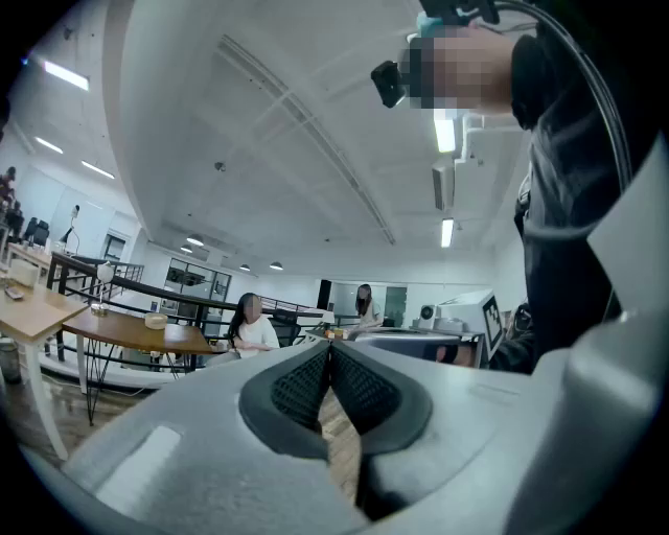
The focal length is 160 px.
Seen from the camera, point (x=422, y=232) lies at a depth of 413 cm.
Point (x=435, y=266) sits 442 cm from the camera.
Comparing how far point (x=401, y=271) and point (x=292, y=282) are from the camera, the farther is point (x=292, y=282).
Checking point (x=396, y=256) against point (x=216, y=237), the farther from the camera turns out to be point (x=216, y=237).
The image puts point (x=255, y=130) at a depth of 202 cm.
